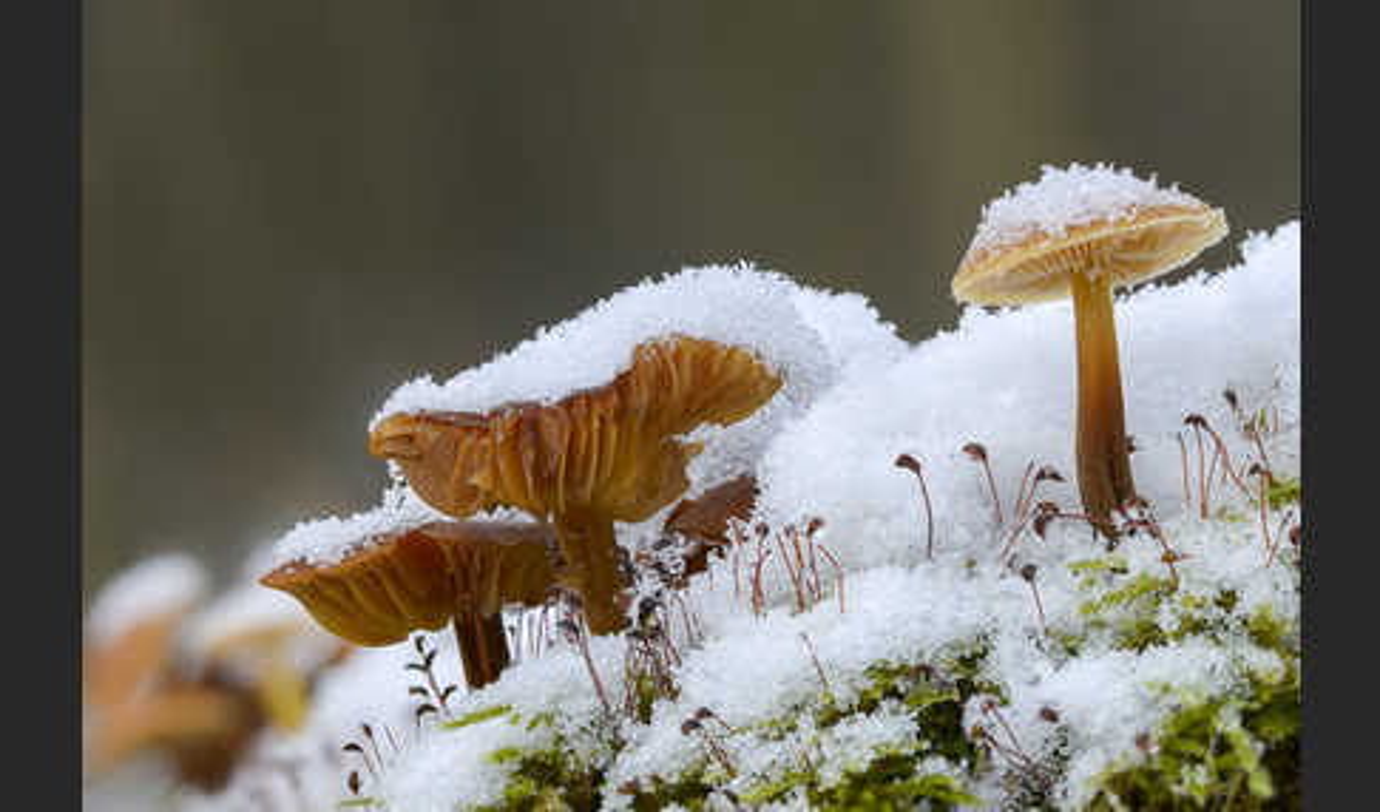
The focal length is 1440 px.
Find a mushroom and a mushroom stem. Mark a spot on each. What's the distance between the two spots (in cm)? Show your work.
Mushroom: pixel (583, 452), depth ≈ 15.1 cm
Mushroom stem: pixel (1100, 404), depth ≈ 14.2 cm
Offset across the image ≈ 5.2 cm
Depth offset = 15.1 - 14.2 = 0.9 cm
Distance = √(offset across the image² + depth offset²) = √(5.2² + 0.9²) = 5.3 cm
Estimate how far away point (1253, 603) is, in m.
0.123
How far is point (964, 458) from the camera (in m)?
0.149
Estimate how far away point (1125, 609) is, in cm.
12.9
